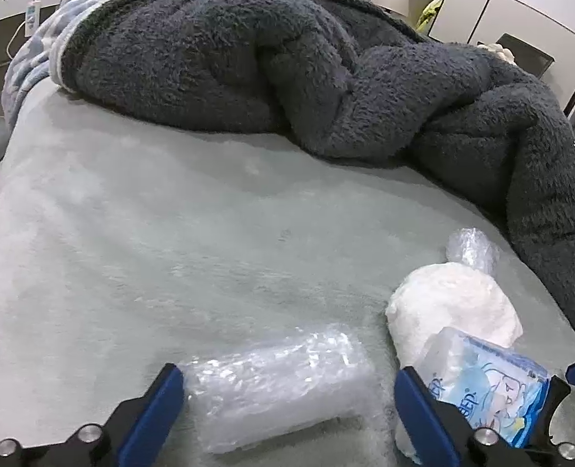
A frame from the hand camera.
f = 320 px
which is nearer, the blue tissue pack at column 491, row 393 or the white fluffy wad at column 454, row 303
The blue tissue pack.

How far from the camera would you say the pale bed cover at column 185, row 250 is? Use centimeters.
Around 16.3 cm.

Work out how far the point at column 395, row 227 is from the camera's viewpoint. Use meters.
Around 0.232 m.

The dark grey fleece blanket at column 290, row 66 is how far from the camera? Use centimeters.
Around 23.6 cm.

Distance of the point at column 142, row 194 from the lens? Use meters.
Around 0.190 m.

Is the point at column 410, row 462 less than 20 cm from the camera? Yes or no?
Yes.

